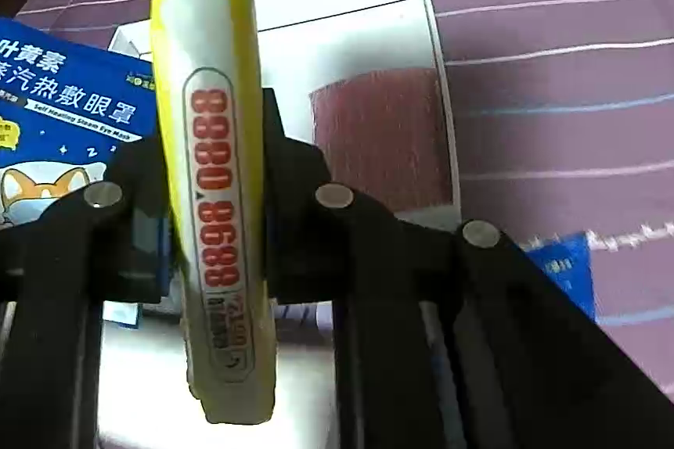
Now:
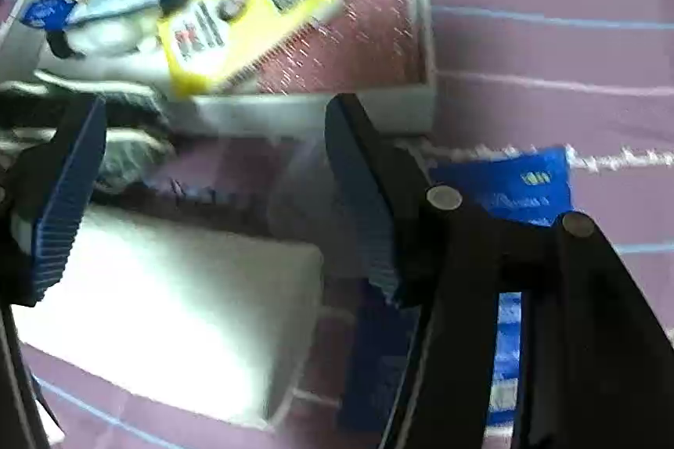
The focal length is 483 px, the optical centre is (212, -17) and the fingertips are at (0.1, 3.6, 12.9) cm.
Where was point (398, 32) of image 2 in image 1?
[425, 142]
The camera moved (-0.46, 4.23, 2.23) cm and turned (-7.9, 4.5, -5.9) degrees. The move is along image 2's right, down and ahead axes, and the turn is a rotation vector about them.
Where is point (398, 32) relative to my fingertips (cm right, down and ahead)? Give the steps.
Same point in image 1: (425, 142)
Lens distortion: too large to triangulate
Estimated depth ≈ 22.6 cm
Right of the camera ≈ 9.2 cm
Down from the camera ≈ 2.4 cm
Offset = (right, down, depth) - fingertips = (9.2, 2.4, 22.6) - (0.1, 3.6, 12.9) = (9.1, -1.2, 9.7) cm
Between the fingers? no
